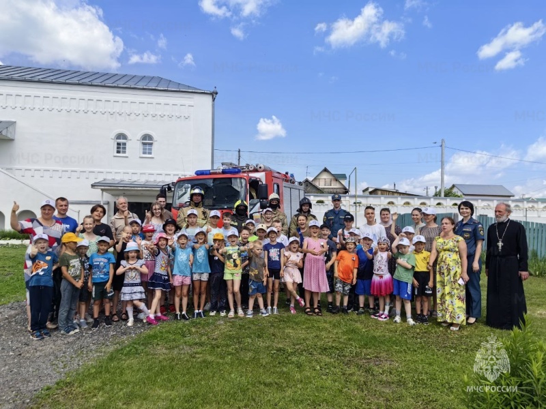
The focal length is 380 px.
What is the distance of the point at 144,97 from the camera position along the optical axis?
24594mm

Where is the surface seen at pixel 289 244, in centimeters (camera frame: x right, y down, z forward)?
(30, 72, 685)

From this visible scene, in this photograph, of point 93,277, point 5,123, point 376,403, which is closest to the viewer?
point 376,403

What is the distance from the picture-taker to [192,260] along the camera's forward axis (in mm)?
6273

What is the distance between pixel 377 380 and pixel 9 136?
1015 inches

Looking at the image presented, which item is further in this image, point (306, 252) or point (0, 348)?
point (306, 252)

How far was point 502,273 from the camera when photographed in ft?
19.9

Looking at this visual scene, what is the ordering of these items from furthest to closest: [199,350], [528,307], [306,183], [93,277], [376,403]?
[306,183], [528,307], [93,277], [199,350], [376,403]

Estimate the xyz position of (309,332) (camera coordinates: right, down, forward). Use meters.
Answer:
(0.54, 1.88, 5.62)

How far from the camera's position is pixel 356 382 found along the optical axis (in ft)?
13.2

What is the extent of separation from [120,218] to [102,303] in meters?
1.69

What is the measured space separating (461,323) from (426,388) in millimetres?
2418

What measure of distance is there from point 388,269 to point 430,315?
42.0 inches

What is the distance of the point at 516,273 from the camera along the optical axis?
595cm

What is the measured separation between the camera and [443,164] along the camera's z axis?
120 feet

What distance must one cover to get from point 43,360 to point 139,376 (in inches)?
57.8

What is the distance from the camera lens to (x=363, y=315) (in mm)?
6570

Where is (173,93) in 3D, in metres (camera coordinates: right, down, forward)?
(-6.44, -7.23, 24.77)

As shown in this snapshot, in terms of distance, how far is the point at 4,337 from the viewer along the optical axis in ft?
18.1

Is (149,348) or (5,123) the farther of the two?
(5,123)

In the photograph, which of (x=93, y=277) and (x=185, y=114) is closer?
(x=93, y=277)

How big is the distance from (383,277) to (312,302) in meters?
1.67

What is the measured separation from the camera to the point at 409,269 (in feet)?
20.4
